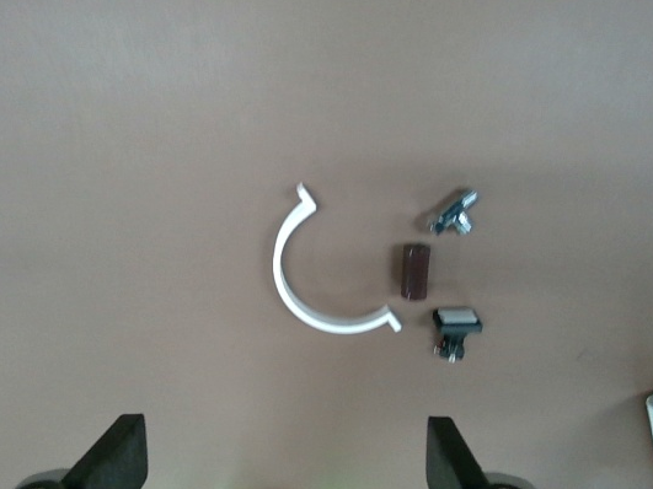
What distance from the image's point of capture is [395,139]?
1.676 ft

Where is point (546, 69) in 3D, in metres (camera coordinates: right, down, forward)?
(0.226, -0.180, 0.500)

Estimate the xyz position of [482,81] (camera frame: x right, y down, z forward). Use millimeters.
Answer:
(161, -168, 499)

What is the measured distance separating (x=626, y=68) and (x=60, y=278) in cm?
65.3

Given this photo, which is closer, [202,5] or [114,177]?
[202,5]

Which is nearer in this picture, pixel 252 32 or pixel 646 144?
pixel 252 32

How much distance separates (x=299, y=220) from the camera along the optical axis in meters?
0.51

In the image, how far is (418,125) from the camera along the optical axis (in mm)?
508

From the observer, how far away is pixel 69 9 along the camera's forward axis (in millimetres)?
458

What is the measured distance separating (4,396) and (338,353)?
418mm

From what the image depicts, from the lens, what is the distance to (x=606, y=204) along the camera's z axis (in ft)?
1.78

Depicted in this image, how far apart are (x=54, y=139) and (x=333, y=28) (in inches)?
12.12

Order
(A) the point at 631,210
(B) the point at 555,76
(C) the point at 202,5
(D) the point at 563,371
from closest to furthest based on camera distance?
(C) the point at 202,5
(B) the point at 555,76
(A) the point at 631,210
(D) the point at 563,371

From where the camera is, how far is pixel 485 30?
0.48 m

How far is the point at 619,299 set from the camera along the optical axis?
580 mm

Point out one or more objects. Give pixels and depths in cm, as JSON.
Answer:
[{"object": "white curved clip", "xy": [284, 285], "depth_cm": 52.8}, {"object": "brown block", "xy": [413, 272], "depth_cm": 52.8}, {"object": "table", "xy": [284, 456], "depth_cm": 61.7}]

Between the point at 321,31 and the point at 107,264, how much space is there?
341 millimetres

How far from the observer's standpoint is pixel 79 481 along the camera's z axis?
11.1 cm
